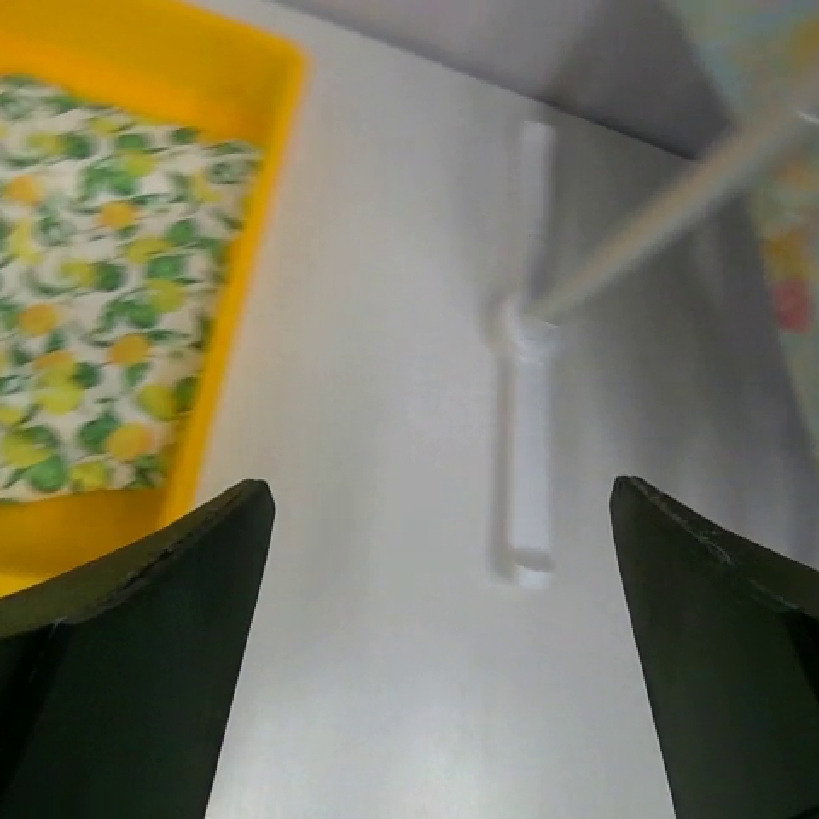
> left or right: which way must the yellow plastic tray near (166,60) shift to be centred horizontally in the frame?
right
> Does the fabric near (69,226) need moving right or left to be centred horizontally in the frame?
right
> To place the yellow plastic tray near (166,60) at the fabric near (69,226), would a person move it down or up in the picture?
down
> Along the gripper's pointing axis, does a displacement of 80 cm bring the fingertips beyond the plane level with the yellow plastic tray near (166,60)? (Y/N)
Y
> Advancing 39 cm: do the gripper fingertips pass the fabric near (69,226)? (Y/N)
Y
